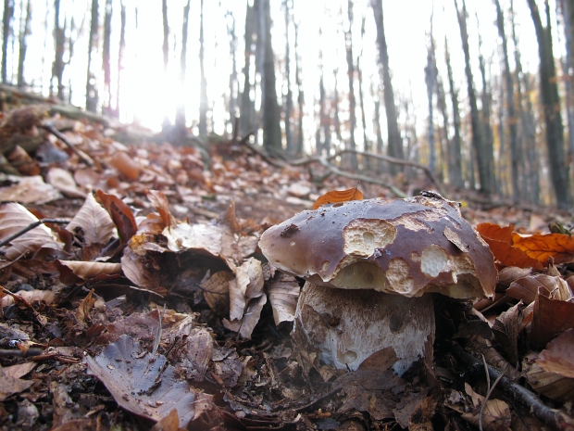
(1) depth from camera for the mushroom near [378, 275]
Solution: ~217 millimetres
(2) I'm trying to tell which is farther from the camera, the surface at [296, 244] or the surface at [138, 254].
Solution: The surface at [138, 254]
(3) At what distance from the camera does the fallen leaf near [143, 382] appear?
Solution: ~208 millimetres
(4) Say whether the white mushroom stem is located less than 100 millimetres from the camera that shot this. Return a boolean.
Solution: False
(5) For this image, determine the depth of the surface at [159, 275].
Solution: ~307 millimetres
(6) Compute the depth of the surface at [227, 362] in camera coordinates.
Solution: ~248 millimetres
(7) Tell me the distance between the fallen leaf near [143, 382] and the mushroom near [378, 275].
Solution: ~123 millimetres
